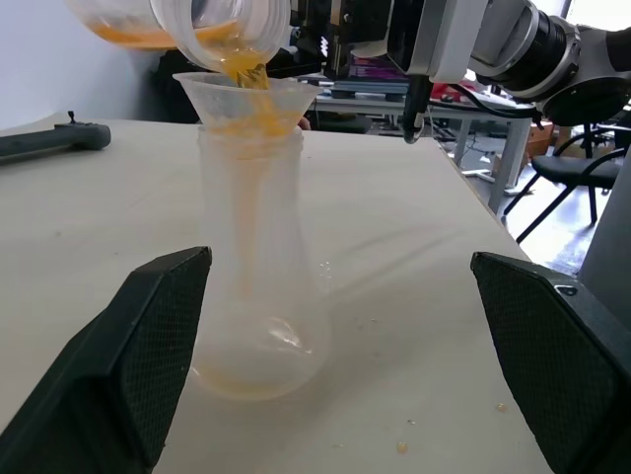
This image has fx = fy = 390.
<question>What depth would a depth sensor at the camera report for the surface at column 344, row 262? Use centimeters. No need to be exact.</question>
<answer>33 cm</answer>
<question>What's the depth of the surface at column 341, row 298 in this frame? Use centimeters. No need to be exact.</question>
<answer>28 cm</answer>
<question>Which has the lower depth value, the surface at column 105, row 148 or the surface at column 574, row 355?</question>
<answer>the surface at column 574, row 355</answer>
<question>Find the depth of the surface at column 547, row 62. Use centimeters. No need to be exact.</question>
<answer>28 cm</answer>
